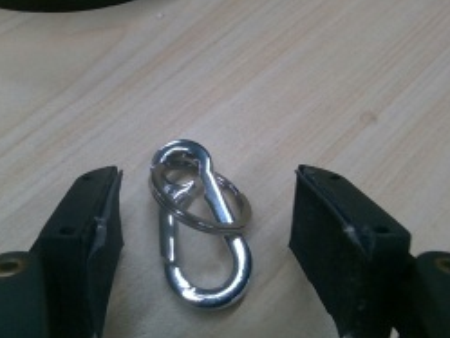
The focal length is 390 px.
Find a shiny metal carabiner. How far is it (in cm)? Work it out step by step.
Position in the image: (203, 226)
Endpoints: (191, 141), (218, 307)
Apparent size = sqrt((218 - 191)^2 + (307 - 141)^2) = 168 px
Real size: about 4.8 cm
Depth = focal length * real size / apparent size = 390 * 4.8 / 168 = 11.1 cm
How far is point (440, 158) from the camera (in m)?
0.132
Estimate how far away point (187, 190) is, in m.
0.117
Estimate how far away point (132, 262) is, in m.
0.110
